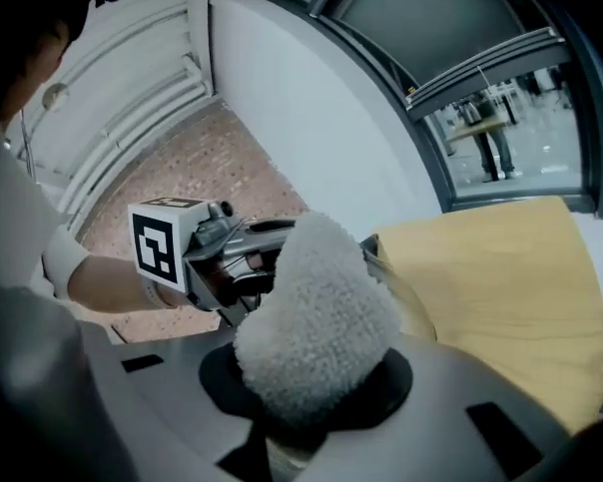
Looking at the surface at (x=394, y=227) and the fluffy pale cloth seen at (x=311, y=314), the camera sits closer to the fluffy pale cloth seen at (x=311, y=314).
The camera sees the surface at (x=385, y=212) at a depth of 77.6 cm.
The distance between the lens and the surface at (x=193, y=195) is 115.8 cm.
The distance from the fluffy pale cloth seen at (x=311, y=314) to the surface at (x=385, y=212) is 88.4 cm.
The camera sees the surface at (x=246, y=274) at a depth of 12.2 cm.
